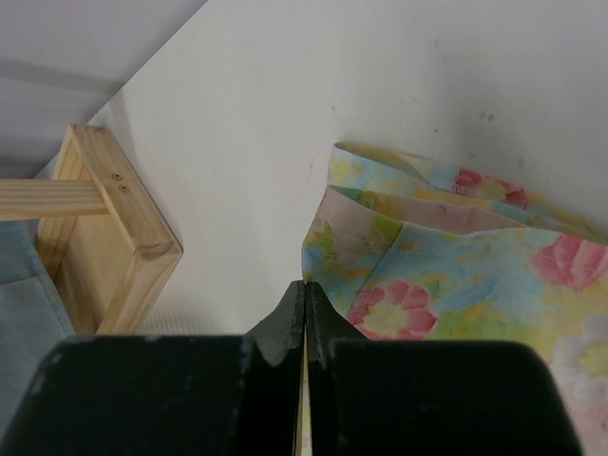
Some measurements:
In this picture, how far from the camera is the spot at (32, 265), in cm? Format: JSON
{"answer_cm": 55.8}
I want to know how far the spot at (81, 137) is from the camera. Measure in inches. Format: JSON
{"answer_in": 19.0}
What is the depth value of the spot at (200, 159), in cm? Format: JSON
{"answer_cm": 41.2}
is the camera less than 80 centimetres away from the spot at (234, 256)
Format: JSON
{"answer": true}
